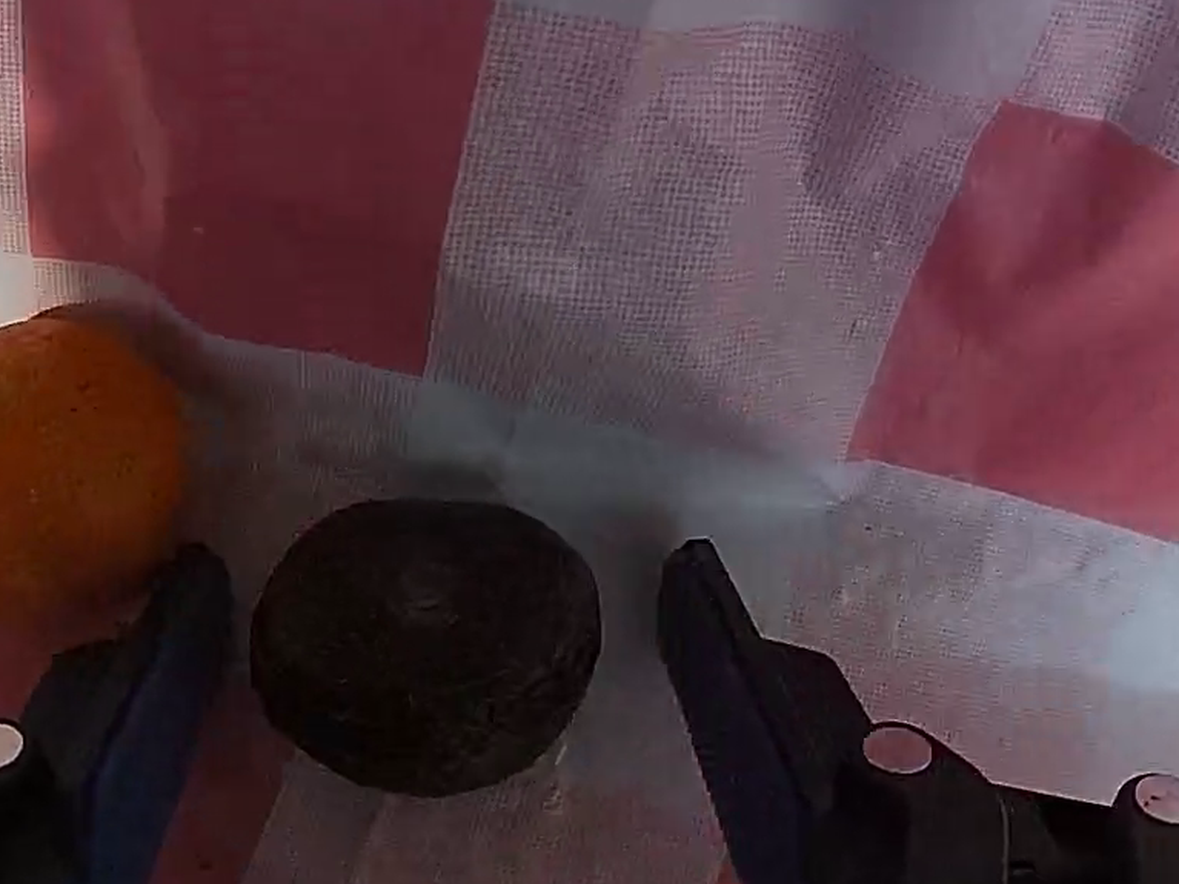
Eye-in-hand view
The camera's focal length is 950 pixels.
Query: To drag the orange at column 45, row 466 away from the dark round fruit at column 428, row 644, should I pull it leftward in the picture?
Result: Yes.
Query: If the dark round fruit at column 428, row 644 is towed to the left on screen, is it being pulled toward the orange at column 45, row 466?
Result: Yes.
